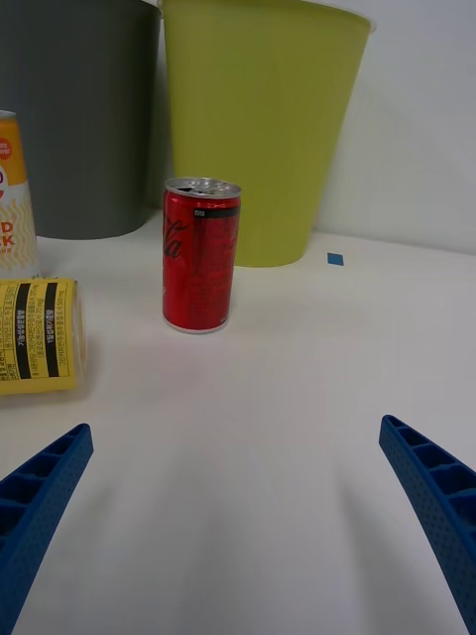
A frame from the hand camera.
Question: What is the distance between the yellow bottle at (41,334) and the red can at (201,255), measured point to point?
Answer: The distance from the yellow bottle at (41,334) to the red can at (201,255) is 0.113 m.

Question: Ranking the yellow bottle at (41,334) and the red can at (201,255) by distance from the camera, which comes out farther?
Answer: Of the yellow bottle at (41,334) and the red can at (201,255), the one farther from the camera is the red can.

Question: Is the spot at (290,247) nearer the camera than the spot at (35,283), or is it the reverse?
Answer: Of the spot at (290,247) and the spot at (35,283), the shallower in depth is the spot at (35,283).

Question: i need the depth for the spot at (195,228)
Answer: The estimated depth of the spot at (195,228) from the camera is 0.251 m.

